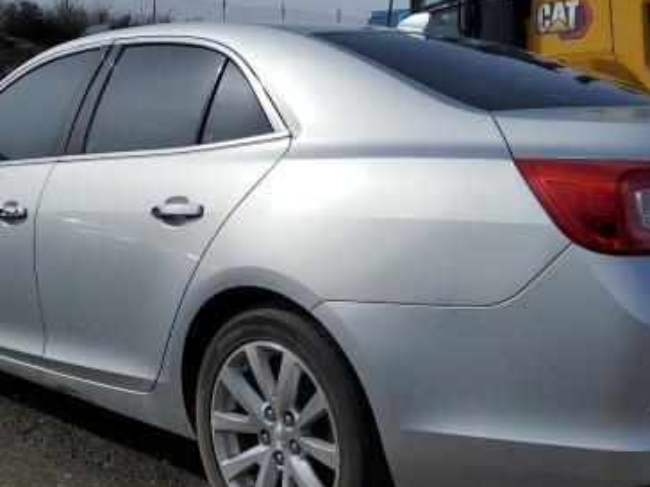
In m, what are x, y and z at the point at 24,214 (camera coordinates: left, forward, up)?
(1.15, 3.79, 0.11)

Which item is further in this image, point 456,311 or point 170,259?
point 170,259

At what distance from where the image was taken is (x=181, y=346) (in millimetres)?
3079

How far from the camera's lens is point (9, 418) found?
13.9 feet

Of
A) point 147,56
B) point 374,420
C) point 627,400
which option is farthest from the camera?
point 147,56

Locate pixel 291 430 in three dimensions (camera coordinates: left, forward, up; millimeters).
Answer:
(94, 2775, -536)

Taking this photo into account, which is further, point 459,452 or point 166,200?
point 166,200

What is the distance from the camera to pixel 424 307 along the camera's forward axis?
2414mm

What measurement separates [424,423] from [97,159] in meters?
1.72

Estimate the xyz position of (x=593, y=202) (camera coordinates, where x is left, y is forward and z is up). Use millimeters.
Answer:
(-627, 2253, 96)

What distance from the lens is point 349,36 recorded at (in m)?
3.29

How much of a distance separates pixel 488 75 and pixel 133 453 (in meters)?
2.00

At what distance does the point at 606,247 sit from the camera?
2215 millimetres

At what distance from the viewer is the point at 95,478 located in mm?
3577

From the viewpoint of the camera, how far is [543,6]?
8104 mm

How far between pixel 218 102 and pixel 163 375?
906mm

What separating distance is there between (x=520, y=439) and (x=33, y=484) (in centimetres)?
198

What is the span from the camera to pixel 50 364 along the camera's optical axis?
3719 millimetres

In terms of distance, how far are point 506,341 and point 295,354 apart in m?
0.66

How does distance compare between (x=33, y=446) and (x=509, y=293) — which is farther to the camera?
(x=33, y=446)

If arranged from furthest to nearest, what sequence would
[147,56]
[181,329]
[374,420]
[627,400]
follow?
[147,56]
[181,329]
[374,420]
[627,400]

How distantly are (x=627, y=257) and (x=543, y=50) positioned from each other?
20.8 ft

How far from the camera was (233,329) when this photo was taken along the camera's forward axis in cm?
290
